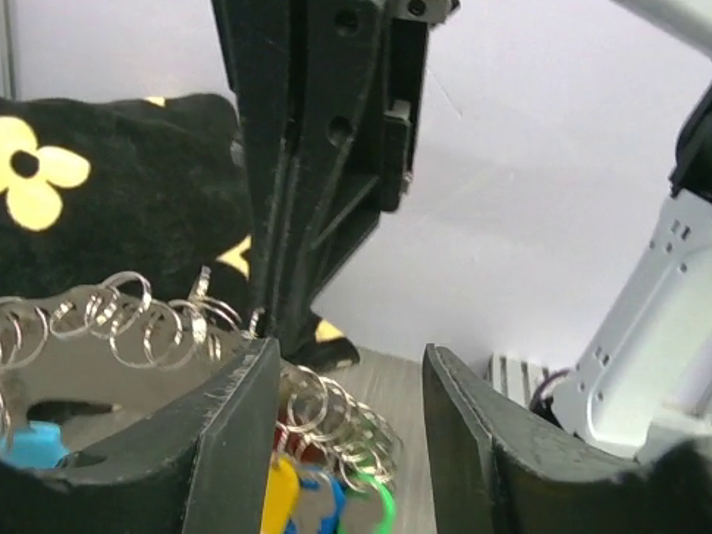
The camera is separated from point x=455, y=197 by 72.8 centimetres.
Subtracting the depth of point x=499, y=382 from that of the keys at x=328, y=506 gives -56.5 centimetres.
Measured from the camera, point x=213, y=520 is 8.1 centimetres away.
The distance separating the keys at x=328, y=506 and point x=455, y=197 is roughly 58.3 centimetres.
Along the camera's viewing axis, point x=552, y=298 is 76.2 centimetres out.
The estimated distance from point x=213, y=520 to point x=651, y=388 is 40.5 centimetres.
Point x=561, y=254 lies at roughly 73.6 centimetres from the camera.
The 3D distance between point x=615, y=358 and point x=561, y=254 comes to 34.5 centimetres.
